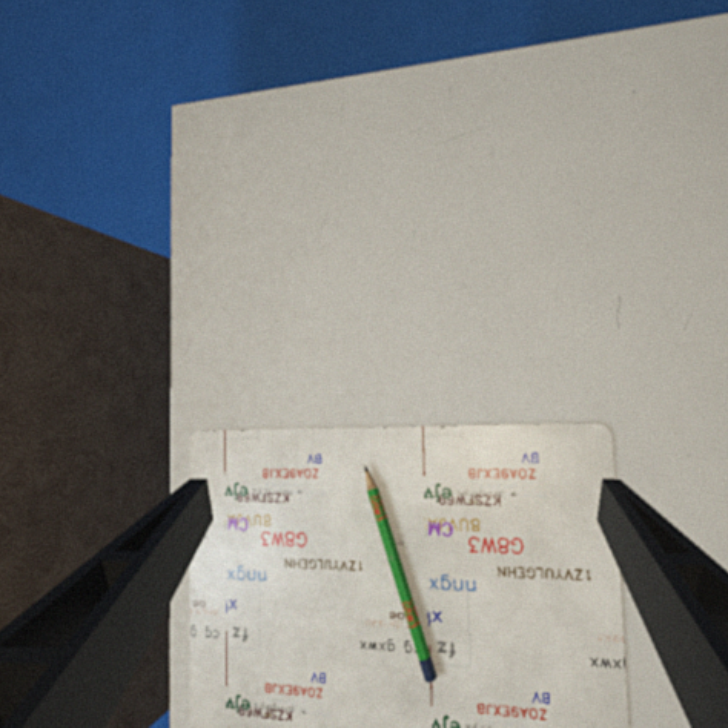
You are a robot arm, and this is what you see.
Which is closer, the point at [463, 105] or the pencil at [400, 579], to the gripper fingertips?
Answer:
The pencil at [400, 579].
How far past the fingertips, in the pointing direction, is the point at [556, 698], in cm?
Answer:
About 14.1 cm.
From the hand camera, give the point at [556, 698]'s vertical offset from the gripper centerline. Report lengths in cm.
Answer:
Down by 24.5 cm.
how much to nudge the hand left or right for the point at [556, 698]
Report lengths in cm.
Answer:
Right by 9.4 cm.
